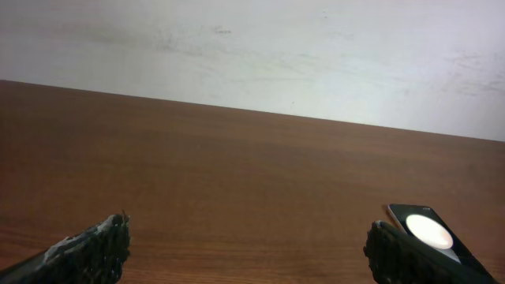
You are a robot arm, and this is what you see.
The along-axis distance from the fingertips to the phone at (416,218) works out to 21 centimeters.
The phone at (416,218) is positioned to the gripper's right.
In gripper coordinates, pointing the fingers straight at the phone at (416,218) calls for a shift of 23 centimeters right and 18 centimeters down.
